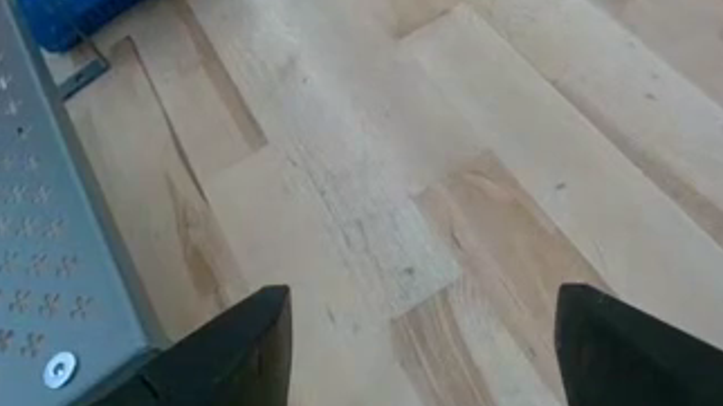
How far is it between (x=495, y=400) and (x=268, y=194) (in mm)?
155

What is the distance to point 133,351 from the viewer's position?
17.7 cm

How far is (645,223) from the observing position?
11.69 inches

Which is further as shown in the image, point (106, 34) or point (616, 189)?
point (106, 34)

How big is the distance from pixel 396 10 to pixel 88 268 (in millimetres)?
265

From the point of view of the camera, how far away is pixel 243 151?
389mm

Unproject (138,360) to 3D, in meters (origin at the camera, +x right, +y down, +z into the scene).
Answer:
(-0.054, 0.038, 0.177)

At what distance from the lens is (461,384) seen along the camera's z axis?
287 millimetres

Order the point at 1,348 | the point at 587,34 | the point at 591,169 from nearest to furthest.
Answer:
the point at 1,348, the point at 591,169, the point at 587,34

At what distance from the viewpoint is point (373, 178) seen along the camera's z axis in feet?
1.157

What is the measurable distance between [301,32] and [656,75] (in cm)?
19.9

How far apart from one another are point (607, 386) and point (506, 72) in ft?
0.943

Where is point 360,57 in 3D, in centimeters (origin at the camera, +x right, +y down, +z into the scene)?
(-0.1, -8.0, 39.9)

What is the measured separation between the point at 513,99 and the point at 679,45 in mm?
80

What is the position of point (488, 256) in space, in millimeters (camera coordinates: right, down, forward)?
(54, 23, 312)

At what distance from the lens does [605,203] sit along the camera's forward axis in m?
0.307

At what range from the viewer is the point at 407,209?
337 millimetres

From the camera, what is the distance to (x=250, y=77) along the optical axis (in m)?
0.419

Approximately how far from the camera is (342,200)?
0.351m

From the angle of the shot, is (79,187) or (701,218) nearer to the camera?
(79,187)

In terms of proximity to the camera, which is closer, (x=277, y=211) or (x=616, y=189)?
(x=616, y=189)

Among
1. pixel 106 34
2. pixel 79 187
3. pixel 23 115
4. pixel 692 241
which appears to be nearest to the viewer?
pixel 79 187

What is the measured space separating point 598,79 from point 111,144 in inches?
10.77
